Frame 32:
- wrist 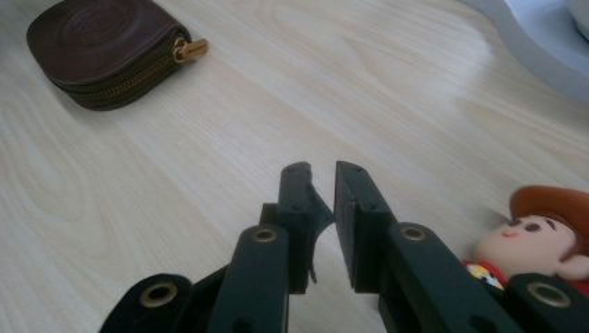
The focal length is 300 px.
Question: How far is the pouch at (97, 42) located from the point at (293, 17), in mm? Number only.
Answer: 134

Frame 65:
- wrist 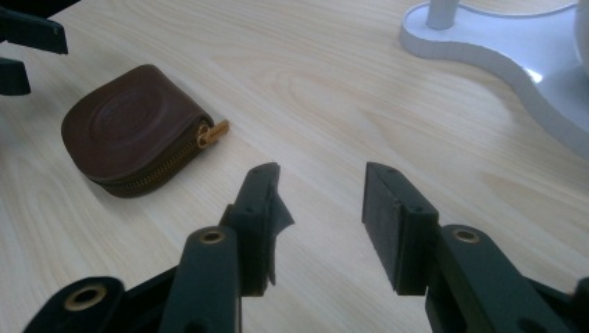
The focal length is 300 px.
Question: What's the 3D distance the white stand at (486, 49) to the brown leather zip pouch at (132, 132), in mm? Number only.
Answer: 249

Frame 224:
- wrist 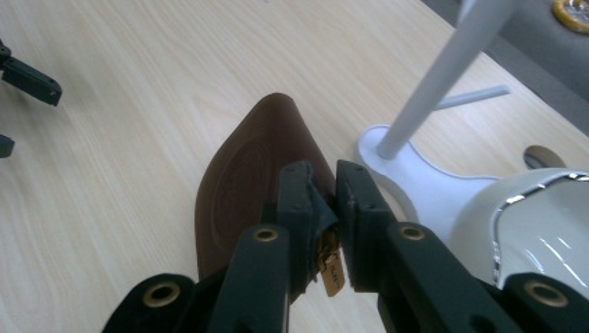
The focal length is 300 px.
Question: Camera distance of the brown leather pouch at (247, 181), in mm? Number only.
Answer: 142

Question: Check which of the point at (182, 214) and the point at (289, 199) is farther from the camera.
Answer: point at (182, 214)

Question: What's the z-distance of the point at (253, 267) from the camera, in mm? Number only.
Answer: 60

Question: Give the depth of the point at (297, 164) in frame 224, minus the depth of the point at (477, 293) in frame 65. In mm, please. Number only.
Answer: 65

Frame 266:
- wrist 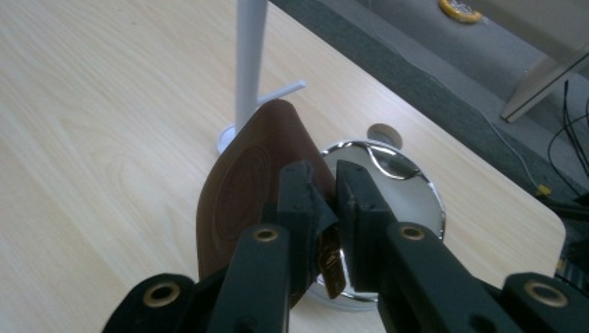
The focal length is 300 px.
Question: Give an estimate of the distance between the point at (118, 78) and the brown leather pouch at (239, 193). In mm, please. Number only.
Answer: 317

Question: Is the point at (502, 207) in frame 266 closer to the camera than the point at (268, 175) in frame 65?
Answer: no

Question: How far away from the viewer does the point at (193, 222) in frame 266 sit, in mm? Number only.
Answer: 297

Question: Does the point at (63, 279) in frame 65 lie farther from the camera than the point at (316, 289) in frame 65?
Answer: yes

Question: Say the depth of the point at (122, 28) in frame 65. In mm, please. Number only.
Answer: 346

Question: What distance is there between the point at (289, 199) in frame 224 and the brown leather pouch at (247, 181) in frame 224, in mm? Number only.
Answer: 61

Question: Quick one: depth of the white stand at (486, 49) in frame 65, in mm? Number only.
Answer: 209

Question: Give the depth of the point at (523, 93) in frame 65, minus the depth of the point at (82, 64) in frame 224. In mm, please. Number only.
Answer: -111

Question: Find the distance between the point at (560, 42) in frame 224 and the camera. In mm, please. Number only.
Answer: 1550

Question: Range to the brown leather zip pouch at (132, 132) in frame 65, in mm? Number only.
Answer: 199

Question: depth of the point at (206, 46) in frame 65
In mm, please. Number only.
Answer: 296

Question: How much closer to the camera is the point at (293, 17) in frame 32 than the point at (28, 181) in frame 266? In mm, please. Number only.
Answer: 59

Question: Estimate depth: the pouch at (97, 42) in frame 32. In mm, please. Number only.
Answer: 190

